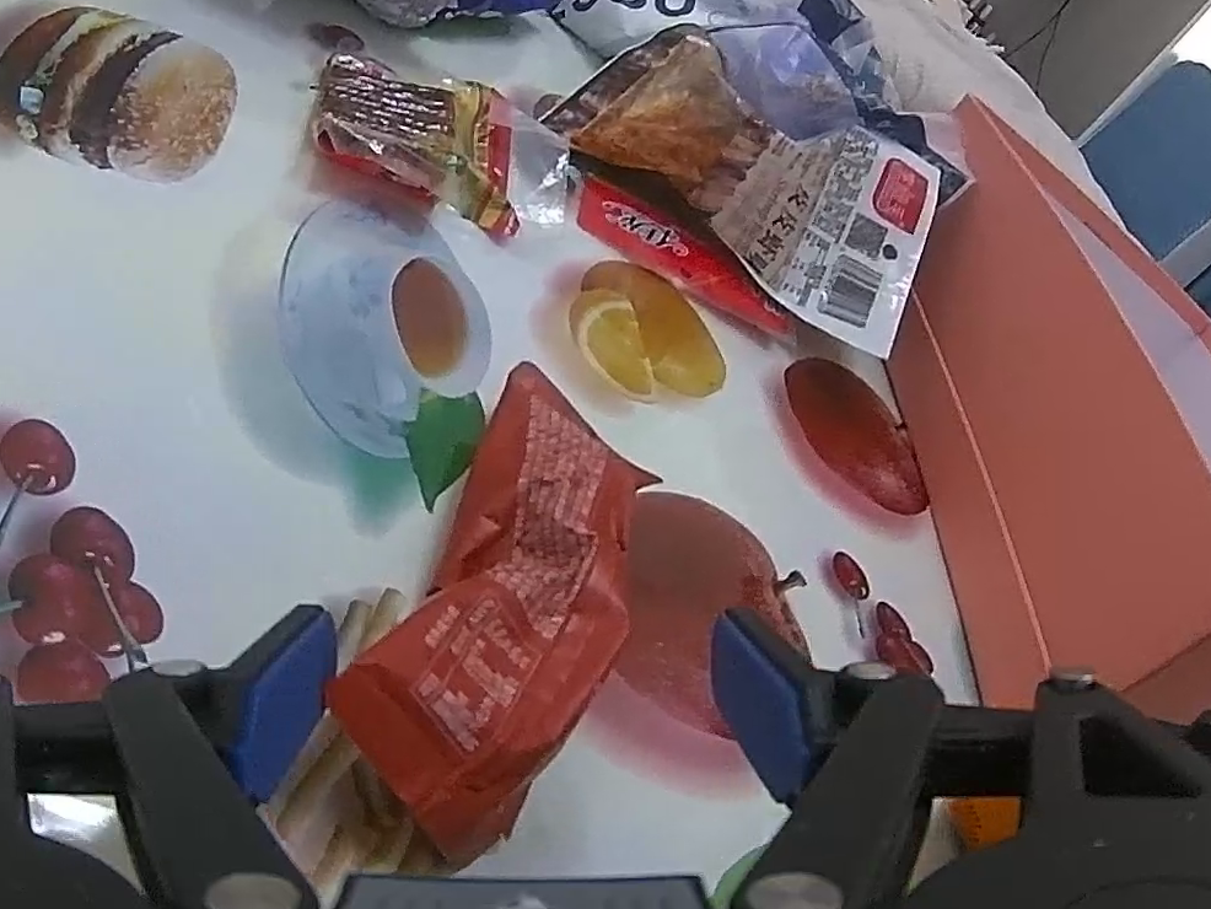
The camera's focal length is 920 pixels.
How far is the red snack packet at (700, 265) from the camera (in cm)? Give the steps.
True size ≈ 10.6 cm
Endpoints: (581, 196), (790, 317)
Size in pixels = sqrt((790 - 581)^2 + (317 - 196)^2) = 241 px
Distance = focal length * true size / size in pixels = 920 * 10.6 / 241 = 40.5 cm
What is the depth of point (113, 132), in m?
0.259
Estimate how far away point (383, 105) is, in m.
0.326
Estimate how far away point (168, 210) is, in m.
0.251
